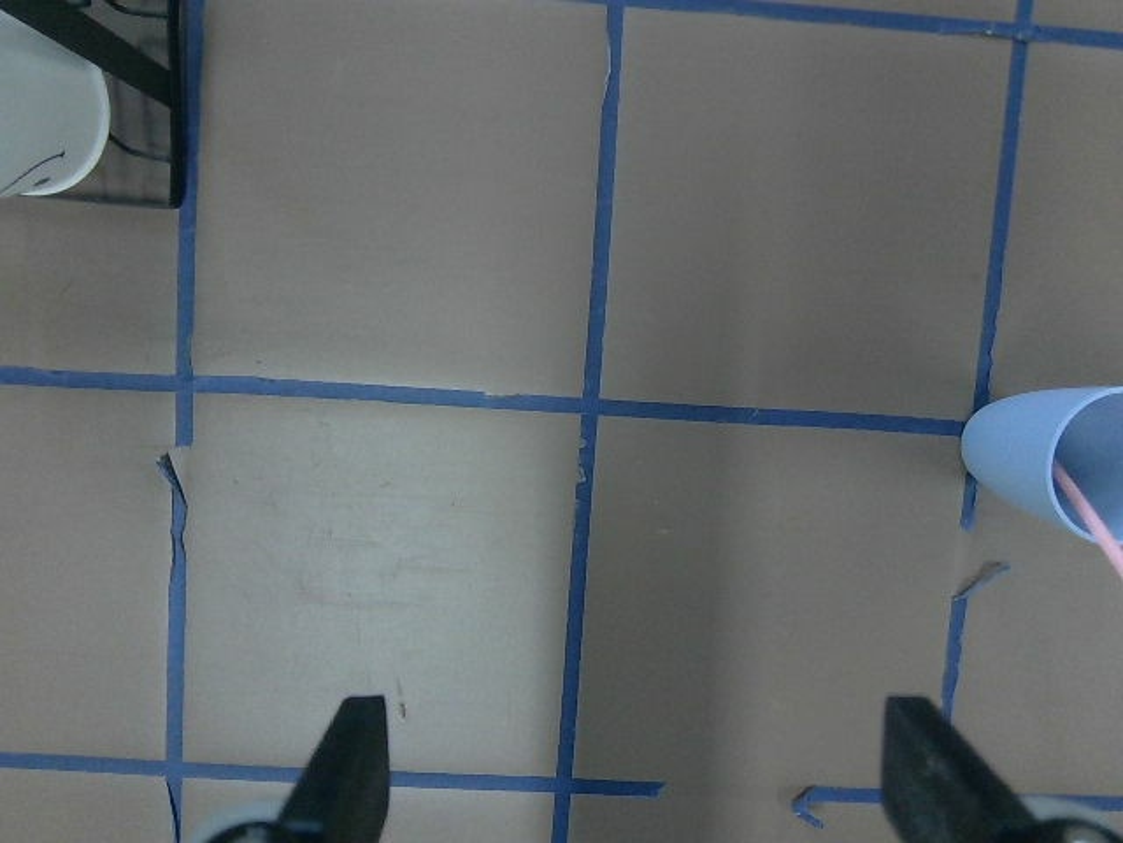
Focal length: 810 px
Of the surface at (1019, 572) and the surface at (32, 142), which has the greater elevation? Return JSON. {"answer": "surface at (32, 142)"}
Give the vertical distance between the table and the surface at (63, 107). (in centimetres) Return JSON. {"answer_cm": 10.2}
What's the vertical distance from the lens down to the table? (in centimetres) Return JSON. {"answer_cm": 48.8}
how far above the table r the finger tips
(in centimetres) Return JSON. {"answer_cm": 33.4}
